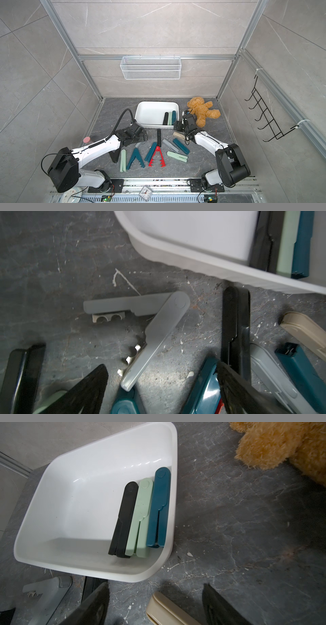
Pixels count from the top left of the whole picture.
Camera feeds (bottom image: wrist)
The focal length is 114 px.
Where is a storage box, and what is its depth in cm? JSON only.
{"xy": [70, 501], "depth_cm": 32.7}
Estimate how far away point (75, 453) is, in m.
0.264
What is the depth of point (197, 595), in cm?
16.6
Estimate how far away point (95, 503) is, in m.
0.292
